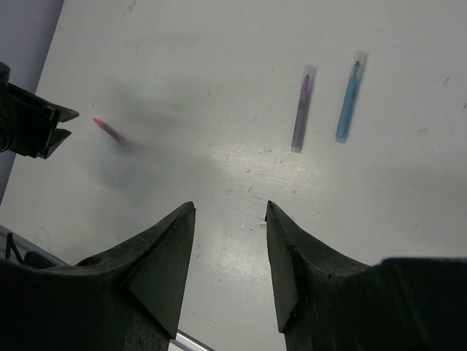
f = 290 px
Q1. Using top-left origin pixel coordinates, which of the blue pen located at (x=360, y=58) or the red pen located at (x=120, y=139) has the minimum vertical coordinate?
A1. The blue pen.

Q2. After a horizontal flip of the image, would the blue pen located at (x=360, y=58) sit on the right side of the red pen located at (x=120, y=139)?
A2. No.

Q3. To set a block down between the blue pen located at (x=360, y=58) and the red pen located at (x=120, y=139) in the image, which side of the blue pen located at (x=360, y=58) should it go on, right or left?
A3. Left.

